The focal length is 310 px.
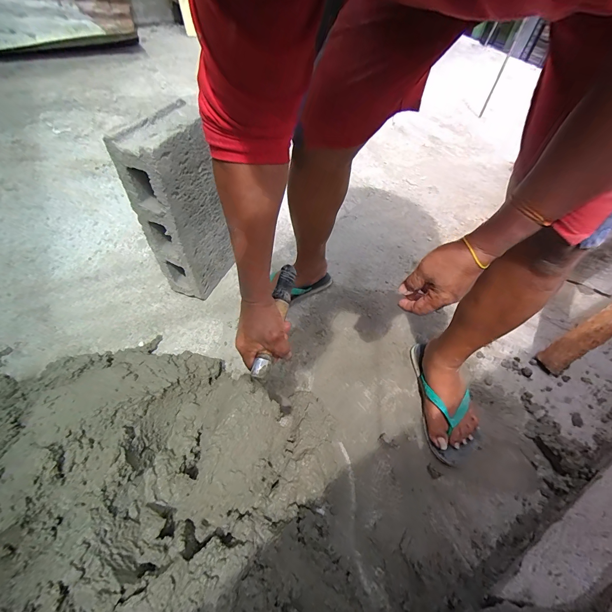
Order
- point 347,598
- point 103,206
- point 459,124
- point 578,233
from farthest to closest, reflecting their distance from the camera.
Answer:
point 459,124
point 103,206
point 347,598
point 578,233

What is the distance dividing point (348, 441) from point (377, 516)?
13.2 cm

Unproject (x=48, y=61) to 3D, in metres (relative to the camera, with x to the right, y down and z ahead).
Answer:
(-1.285, -1.219, 1.567)

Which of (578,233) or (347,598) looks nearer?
(578,233)

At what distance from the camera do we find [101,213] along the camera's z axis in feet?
3.256

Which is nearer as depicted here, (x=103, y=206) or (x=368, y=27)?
(x=368, y=27)

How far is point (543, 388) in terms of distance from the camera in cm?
73.2

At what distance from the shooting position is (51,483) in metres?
0.473

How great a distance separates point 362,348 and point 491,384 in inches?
12.08

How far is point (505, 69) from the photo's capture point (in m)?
1.548

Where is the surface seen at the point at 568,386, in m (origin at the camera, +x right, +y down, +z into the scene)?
(0.619, 0.189, 0.742)

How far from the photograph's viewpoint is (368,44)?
397mm

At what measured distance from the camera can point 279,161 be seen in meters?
0.375

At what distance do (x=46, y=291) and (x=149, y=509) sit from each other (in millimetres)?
654

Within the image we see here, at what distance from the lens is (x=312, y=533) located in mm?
506

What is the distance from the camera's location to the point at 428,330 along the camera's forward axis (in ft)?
2.663

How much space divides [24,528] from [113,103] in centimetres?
163.4

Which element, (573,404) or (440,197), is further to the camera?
(440,197)

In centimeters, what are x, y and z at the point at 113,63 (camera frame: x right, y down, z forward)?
(-100.6, -126.8, 164.1)

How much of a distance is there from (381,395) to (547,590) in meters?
0.368

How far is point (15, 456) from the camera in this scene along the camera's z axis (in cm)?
49.7

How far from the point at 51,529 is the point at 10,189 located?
1.105 m

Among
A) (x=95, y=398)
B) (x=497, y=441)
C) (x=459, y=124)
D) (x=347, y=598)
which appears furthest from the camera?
(x=459, y=124)
